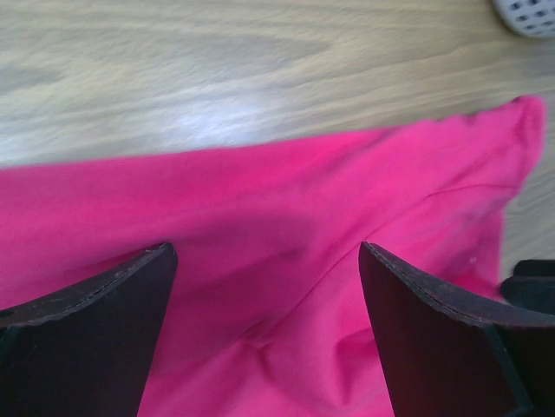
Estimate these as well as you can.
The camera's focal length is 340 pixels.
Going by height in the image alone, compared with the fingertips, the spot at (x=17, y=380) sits lower.
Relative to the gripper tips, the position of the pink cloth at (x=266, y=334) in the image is lower.
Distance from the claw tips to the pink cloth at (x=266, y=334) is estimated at 2.0 inches.
